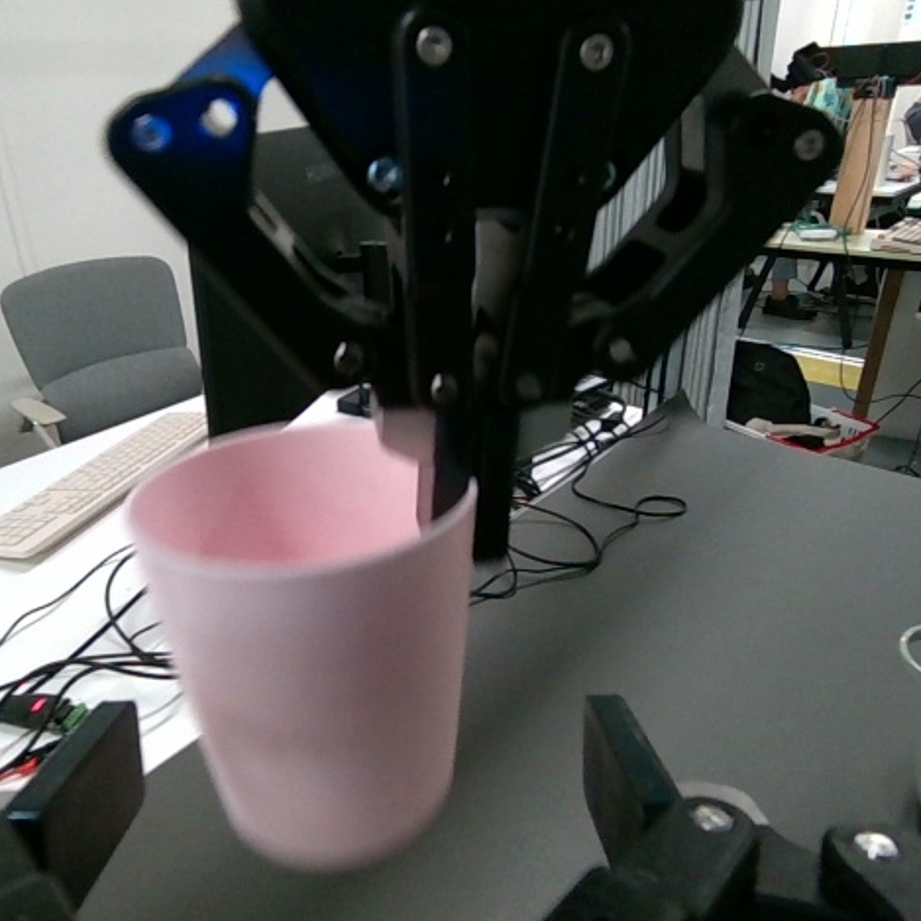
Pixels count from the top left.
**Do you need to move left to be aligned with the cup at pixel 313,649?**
yes

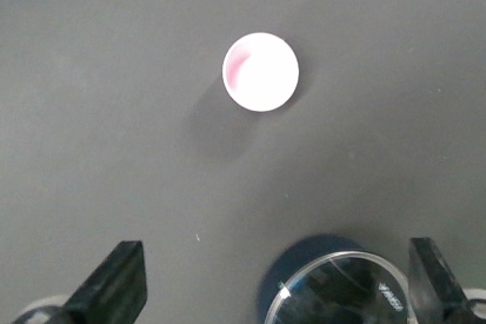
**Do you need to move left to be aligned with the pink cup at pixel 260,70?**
yes

